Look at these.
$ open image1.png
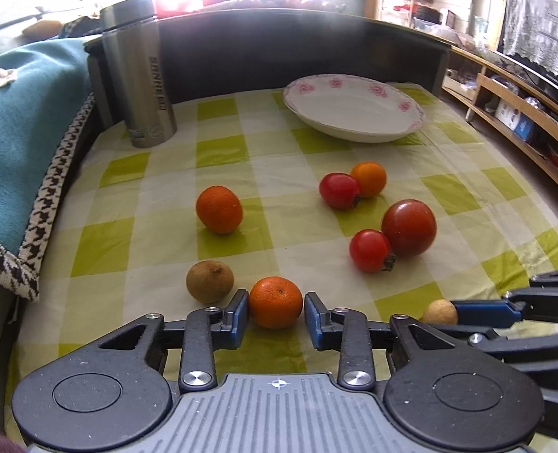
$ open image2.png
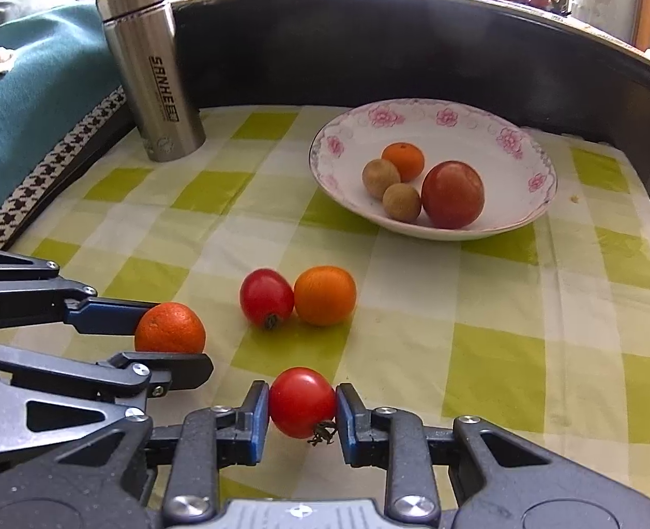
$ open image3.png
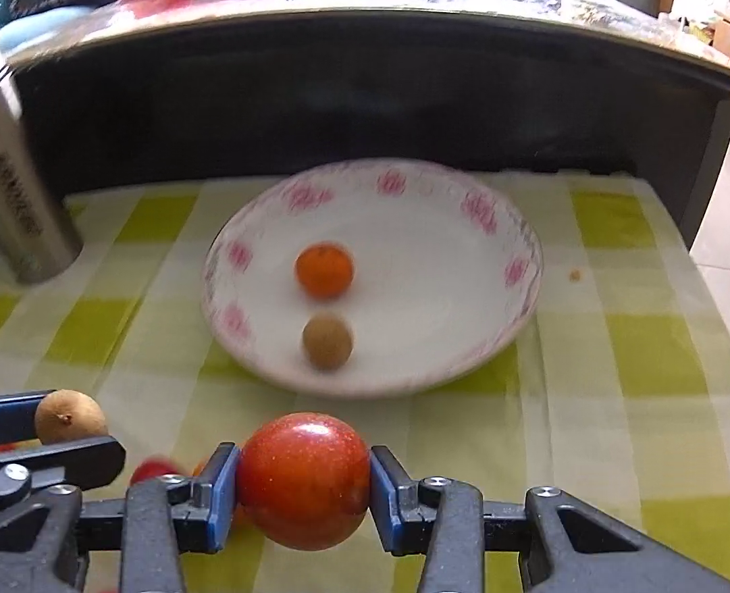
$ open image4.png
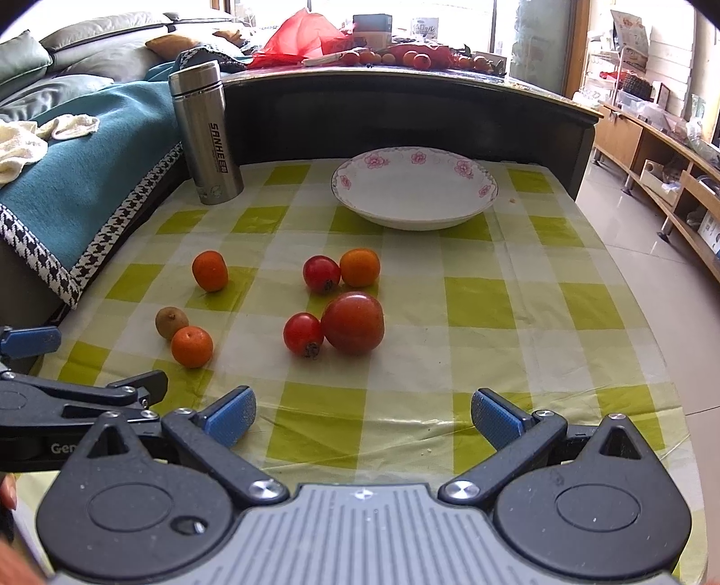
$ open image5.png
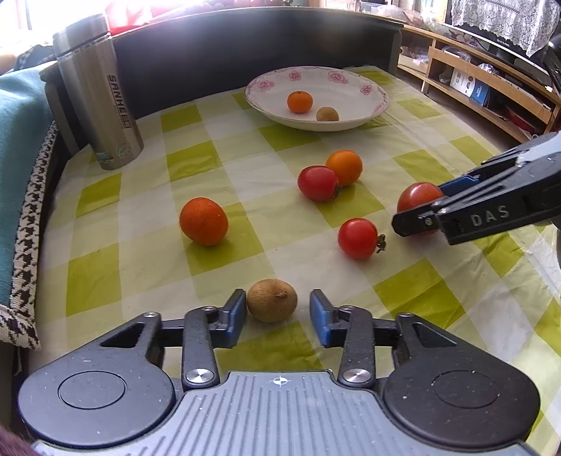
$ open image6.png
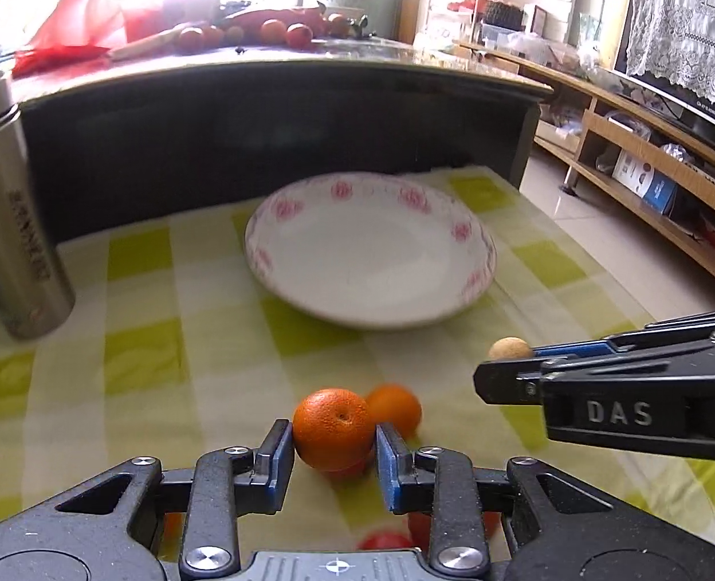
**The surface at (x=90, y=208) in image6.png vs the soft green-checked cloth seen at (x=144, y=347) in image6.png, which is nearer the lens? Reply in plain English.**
The soft green-checked cloth seen at (x=144, y=347) in image6.png is closest.

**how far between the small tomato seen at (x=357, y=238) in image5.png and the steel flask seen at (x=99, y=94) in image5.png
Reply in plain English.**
Somewhere around 0.279 metres.

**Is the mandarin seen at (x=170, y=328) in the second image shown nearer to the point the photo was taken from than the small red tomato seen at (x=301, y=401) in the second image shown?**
nope

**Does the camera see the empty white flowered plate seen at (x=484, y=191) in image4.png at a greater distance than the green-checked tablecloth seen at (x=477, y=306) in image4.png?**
yep

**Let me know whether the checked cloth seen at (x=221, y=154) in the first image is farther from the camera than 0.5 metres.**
nope

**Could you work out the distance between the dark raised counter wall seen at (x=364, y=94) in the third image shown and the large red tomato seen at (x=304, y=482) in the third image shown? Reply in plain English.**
I get 0.285 metres.

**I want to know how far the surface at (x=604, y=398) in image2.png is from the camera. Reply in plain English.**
That's 0.158 metres.

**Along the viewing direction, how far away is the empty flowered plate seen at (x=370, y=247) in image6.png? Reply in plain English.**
It's roughly 0.337 metres from the lens.

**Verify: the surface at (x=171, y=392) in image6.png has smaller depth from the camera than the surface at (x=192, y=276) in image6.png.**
yep

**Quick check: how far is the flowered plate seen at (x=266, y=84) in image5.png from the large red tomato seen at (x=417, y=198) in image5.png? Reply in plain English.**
Close to 0.269 metres.

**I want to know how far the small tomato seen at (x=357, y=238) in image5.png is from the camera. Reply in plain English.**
Maybe 0.175 metres.

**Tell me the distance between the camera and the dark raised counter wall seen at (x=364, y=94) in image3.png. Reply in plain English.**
0.330 metres.

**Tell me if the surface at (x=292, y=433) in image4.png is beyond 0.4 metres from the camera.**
nope

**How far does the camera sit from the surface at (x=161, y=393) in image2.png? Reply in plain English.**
That's 0.142 metres.

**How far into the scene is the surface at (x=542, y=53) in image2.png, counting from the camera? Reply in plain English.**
I'd say 0.279 metres.

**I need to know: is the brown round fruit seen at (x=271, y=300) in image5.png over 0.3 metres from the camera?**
nope

